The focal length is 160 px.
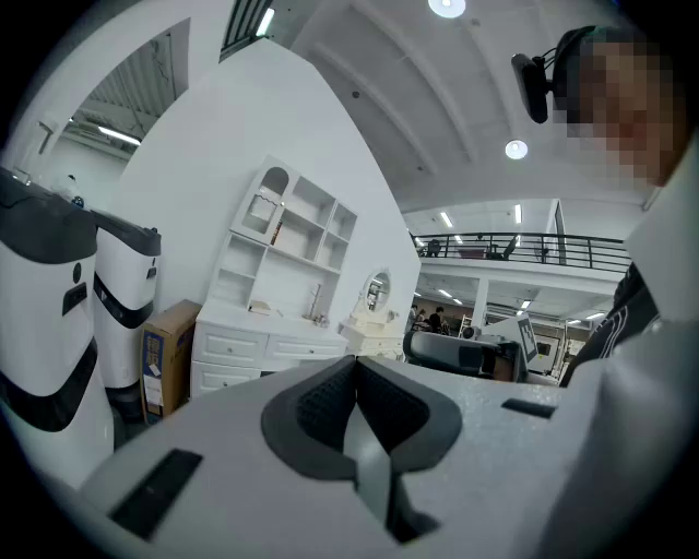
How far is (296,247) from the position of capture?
1.509m

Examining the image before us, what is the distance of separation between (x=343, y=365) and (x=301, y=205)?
165.8cm

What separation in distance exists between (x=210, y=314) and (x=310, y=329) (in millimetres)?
700

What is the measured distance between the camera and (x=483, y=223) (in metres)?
4.898

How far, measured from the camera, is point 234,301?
1.163 meters

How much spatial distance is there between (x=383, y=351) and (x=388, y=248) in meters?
1.424

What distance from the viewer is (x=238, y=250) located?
1.191 meters

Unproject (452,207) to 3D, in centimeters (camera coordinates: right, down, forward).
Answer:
(366.9, -253.1, 515.8)

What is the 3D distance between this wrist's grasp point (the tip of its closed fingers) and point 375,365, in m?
0.019

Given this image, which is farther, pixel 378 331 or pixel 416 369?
pixel 378 331

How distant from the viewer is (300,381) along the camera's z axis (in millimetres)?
73

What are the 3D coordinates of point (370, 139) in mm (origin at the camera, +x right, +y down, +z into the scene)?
(586, -4203, 4101)

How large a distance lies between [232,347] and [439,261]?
16.695 feet

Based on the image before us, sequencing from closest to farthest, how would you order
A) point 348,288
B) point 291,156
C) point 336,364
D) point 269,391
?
point 269,391 < point 336,364 < point 291,156 < point 348,288

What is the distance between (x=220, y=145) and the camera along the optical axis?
935 mm

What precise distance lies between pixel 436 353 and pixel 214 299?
54.52 inches

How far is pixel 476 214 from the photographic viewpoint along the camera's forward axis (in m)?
5.032

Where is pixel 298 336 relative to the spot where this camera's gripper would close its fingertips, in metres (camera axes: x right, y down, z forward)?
(-0.339, 0.319, 0.863)

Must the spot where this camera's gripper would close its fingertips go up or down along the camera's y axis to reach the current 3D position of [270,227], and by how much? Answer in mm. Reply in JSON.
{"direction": "up", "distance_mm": 421}

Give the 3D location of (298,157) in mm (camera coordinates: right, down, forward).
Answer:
(-526, -1200, 1390)

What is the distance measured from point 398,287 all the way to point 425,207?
441.1 centimetres

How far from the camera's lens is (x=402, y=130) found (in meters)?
3.595

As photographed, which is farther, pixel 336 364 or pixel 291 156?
pixel 291 156

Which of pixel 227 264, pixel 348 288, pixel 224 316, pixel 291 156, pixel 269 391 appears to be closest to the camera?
pixel 269 391

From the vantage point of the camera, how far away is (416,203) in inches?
220.02

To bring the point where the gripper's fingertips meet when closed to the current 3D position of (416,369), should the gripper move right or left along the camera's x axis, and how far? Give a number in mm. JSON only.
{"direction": "right", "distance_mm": 28}

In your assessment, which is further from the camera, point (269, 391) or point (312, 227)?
point (312, 227)
